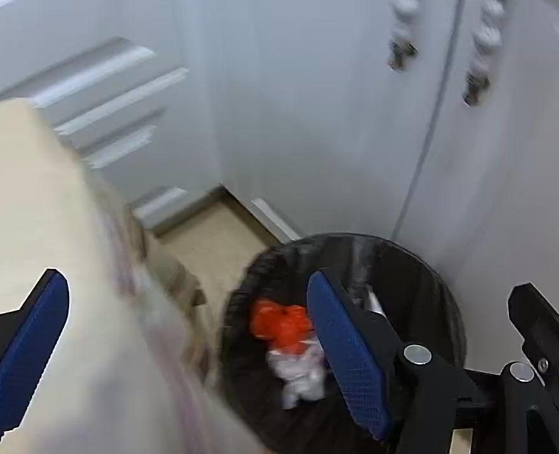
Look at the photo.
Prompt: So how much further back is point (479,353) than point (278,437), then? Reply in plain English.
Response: It's 12.1 centimetres farther away.

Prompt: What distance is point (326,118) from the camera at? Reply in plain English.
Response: Point (326,118) sits about 47.3 centimetres away.

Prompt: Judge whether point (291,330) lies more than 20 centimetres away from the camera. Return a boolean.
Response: True

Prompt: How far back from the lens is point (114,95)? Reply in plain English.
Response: Roughly 53.6 centimetres.

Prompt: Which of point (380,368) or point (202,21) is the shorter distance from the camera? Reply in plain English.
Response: Point (380,368) is closest.

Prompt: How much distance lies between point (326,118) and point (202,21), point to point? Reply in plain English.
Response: I get 26.0 centimetres.

